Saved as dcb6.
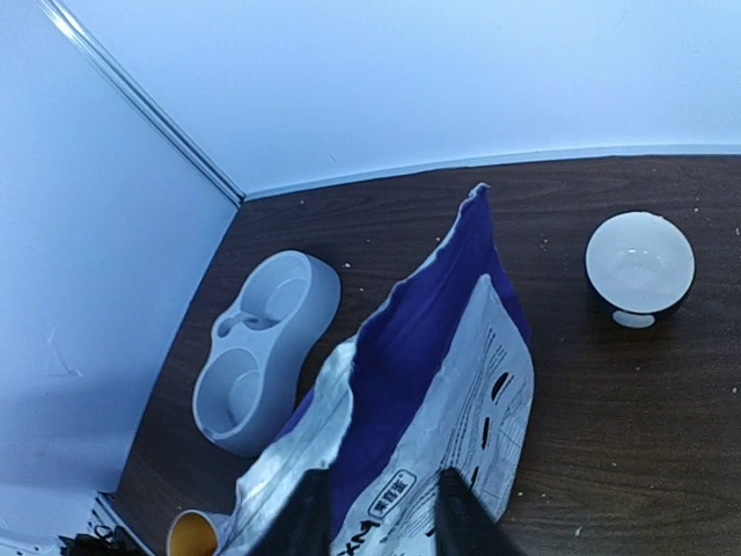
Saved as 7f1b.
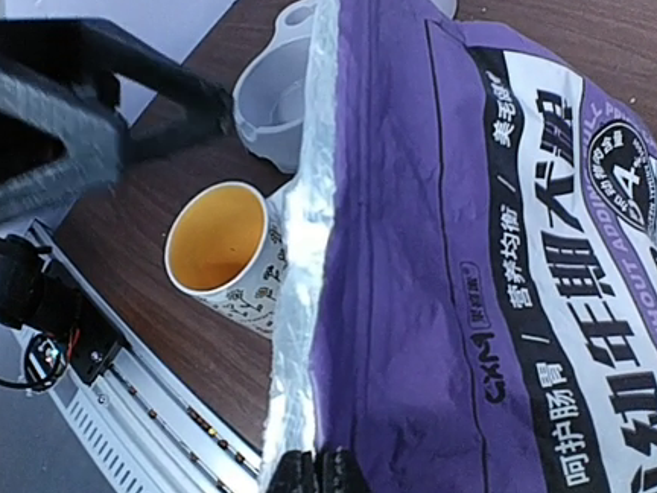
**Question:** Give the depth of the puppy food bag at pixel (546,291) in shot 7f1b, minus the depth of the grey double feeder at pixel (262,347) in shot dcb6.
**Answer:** -34.1 cm

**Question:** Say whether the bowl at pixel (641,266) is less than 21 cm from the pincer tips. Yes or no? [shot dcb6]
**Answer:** no

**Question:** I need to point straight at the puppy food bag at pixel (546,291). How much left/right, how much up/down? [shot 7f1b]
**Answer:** 7.1 cm to the right and 0.1 cm up

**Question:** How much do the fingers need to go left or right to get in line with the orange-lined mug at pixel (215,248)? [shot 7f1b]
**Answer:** 7.8 cm to the left

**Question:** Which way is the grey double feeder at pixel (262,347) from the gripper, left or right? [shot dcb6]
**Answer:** left

